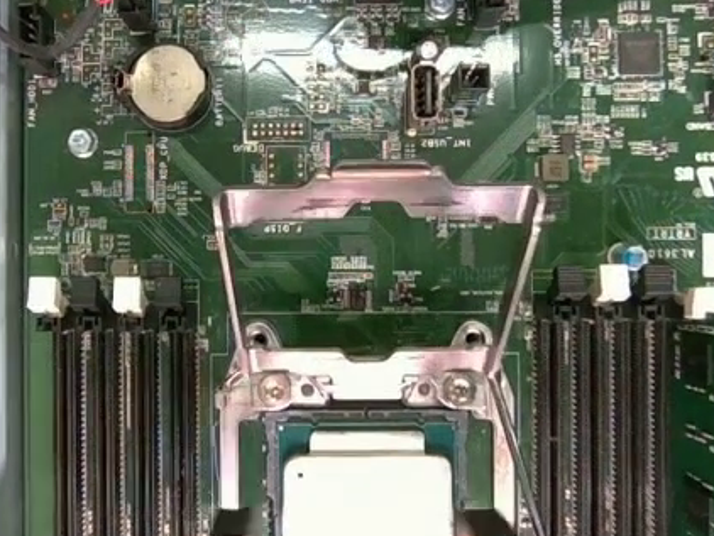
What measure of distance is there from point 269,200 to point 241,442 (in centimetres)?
6.3

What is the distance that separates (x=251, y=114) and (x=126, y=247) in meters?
0.048

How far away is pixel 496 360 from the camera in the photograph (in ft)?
0.567

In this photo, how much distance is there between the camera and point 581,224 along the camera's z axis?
177 millimetres

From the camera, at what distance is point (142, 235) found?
174mm

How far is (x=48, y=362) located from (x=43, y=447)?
22 mm

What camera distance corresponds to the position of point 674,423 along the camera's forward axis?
16.9 cm

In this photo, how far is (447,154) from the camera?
0.177 m

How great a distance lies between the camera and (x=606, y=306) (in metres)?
0.166

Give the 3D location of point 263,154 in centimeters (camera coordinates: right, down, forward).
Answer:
(-2.5, -3.0, 17.5)

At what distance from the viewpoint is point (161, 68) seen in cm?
16.9

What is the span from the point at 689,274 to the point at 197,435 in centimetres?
13.4

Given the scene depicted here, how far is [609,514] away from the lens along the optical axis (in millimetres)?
174

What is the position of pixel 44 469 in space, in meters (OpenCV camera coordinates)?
(-0.082, 0.053, 0.169)
